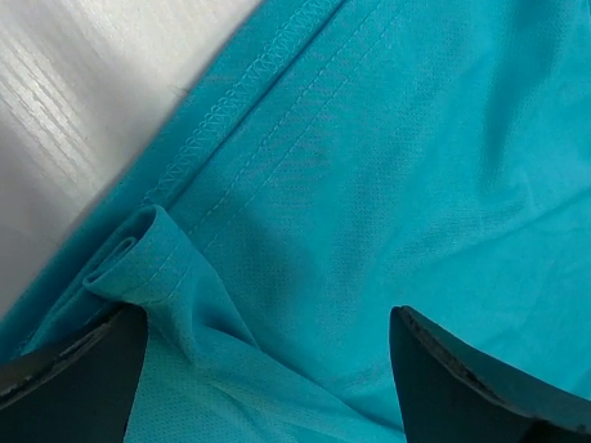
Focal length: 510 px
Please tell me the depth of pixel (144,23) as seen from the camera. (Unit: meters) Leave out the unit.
0.130
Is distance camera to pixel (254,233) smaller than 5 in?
No.
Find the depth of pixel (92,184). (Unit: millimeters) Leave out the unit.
134
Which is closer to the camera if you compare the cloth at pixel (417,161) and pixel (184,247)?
pixel (184,247)
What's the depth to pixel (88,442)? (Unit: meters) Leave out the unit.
0.103
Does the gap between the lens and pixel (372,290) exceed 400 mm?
No.
